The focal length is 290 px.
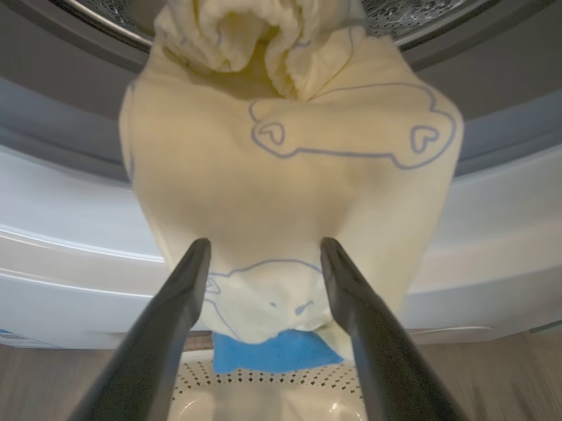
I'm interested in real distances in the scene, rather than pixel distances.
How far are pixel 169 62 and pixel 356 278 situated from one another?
98mm

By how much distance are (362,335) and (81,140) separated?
0.355ft

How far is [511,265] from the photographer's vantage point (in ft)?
0.482

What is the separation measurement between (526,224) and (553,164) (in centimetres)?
4.0

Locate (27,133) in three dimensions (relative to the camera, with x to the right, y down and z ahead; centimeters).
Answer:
(-8.7, -2.7, 8.9)

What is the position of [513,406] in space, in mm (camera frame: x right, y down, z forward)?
(299, 253, 366)

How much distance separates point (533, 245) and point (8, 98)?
224mm

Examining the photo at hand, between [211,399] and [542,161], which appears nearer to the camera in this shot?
[542,161]

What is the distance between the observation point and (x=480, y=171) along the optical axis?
0.112m

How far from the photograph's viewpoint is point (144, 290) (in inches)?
6.55

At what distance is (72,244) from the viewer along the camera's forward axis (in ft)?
0.478

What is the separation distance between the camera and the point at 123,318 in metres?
0.223

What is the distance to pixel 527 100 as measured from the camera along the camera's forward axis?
82 millimetres

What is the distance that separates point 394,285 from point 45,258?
0.176 meters

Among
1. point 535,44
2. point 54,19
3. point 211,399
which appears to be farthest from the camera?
point 211,399

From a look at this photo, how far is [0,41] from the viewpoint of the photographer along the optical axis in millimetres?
87

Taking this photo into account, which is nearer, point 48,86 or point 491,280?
point 48,86

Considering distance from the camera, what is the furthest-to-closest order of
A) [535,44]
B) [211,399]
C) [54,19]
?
[211,399], [54,19], [535,44]

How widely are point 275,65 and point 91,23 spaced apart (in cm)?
10.7

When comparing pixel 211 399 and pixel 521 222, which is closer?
pixel 521 222

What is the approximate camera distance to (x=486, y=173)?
0.371ft

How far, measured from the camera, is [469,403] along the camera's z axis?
361mm

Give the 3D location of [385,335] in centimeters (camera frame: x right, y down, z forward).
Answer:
(2.4, 2.9, 6.6)
